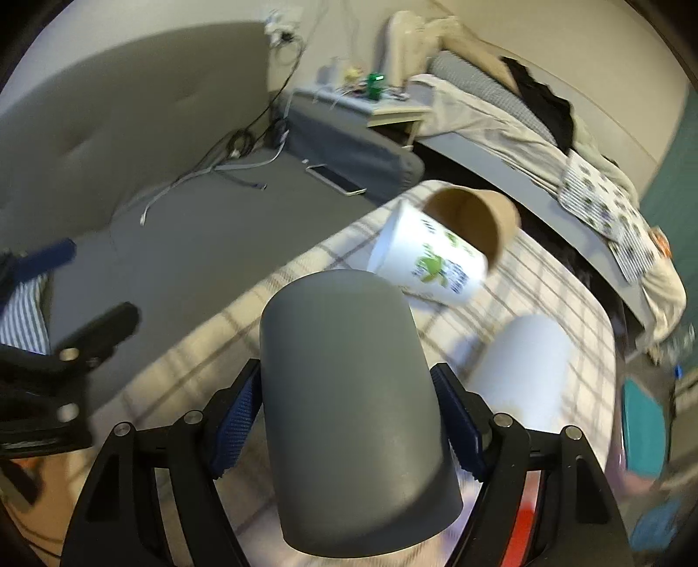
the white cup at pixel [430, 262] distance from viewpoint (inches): 7.1
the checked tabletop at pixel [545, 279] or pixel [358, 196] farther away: pixel [358, 196]
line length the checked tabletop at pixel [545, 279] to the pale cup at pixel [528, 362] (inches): 9.2
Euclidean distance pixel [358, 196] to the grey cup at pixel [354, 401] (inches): 25.4
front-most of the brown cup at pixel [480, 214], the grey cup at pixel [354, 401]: grey cup
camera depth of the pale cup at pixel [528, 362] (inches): 5.1
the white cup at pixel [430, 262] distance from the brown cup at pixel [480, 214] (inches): 3.3
